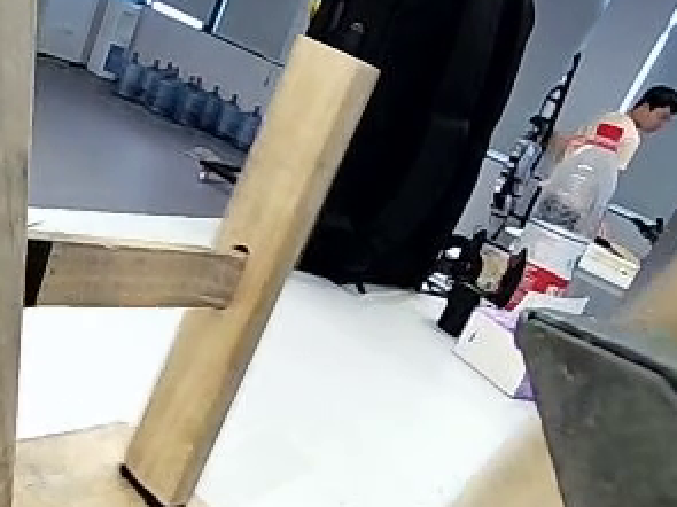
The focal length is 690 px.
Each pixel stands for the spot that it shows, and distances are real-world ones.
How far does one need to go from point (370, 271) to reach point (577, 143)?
319 mm

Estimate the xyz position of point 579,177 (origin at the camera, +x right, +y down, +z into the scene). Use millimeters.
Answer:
(309, -96, 945)

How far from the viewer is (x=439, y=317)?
986mm

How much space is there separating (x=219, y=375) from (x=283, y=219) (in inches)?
3.01

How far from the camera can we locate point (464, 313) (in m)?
0.89

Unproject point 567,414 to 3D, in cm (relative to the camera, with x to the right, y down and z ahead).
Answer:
(2.7, 1.9, 8.6)

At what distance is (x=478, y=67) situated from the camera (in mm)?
854

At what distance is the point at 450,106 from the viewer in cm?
85.1

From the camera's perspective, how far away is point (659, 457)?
0.07 metres

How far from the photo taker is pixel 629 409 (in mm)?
74

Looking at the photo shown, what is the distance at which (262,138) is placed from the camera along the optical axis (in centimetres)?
28.9

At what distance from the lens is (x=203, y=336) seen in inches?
11.91

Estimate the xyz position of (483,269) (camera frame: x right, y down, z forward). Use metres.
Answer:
(0.189, 0.022, 0.941)

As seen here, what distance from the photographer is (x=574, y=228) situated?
3.117ft
